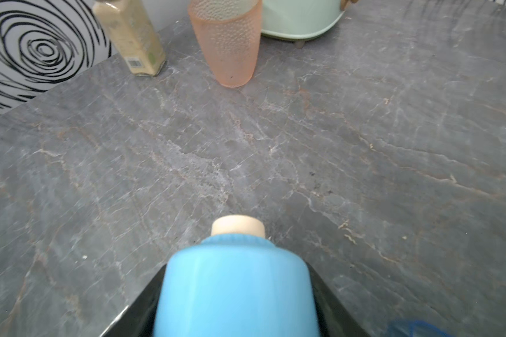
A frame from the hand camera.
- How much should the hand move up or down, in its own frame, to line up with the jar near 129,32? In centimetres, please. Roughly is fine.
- Up by 11 cm
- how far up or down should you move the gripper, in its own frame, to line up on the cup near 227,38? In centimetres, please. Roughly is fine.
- Up by 10 cm
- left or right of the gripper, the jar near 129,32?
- Left
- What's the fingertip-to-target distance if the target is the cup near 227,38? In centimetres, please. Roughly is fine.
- 18 cm
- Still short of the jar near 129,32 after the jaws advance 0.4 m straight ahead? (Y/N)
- N
